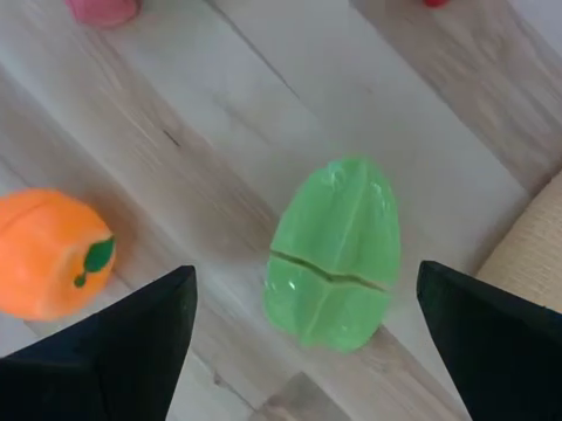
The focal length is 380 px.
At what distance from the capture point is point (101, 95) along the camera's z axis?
174 millimetres

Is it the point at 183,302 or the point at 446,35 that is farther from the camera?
the point at 446,35

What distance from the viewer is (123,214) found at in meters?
0.18

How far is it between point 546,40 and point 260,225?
0.478ft

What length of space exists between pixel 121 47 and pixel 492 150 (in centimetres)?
17.3

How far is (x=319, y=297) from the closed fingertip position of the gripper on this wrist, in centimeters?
3.4

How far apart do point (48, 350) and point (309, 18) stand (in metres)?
0.16

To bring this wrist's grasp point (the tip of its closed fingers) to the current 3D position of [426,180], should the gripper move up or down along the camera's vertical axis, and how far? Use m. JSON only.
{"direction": "up", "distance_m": 0.034}

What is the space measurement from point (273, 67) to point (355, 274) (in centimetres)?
9.7

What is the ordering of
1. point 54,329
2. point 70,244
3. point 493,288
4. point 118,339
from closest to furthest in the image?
1. point 118,339
2. point 493,288
3. point 70,244
4. point 54,329

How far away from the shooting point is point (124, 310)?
7.5 cm

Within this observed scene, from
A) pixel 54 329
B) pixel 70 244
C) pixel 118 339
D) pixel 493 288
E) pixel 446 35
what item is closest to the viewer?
pixel 118 339

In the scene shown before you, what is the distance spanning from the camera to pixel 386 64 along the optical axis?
0.548 ft

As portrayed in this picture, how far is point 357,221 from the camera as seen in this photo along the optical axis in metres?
0.14

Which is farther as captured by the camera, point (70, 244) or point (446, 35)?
point (446, 35)

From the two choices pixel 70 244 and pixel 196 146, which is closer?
pixel 70 244

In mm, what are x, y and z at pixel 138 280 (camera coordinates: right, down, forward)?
(-69, 34, 182)

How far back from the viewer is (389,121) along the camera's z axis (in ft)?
0.56

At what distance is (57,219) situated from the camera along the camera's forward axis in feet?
0.47

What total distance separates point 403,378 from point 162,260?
5.06 inches

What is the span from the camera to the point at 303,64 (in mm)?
169

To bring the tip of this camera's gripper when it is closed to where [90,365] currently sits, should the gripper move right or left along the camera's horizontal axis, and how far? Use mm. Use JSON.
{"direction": "left", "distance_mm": 36}

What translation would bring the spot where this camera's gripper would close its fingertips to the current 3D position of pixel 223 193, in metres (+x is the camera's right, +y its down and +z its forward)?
(-0.034, -0.028, 0.067)

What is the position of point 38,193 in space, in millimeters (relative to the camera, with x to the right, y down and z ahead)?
(-98, -7, 150)

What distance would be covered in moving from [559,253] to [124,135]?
0.20 metres

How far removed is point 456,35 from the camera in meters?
0.16

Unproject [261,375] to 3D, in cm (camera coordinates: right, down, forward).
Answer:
(-1.0, 8.1, 18.4)
